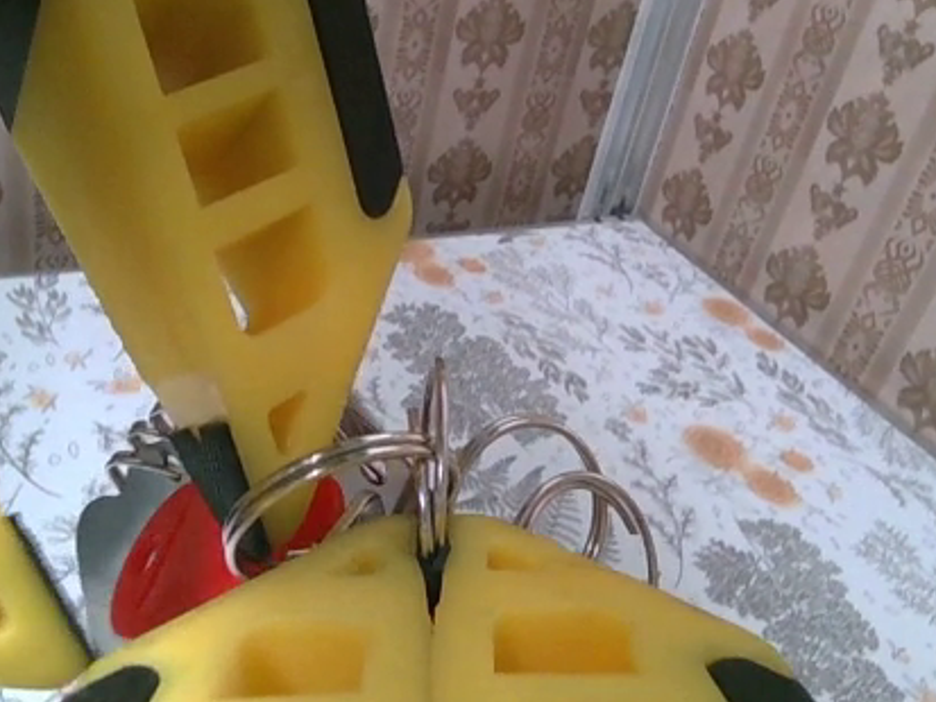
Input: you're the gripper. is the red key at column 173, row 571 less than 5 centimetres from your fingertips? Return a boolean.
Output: true
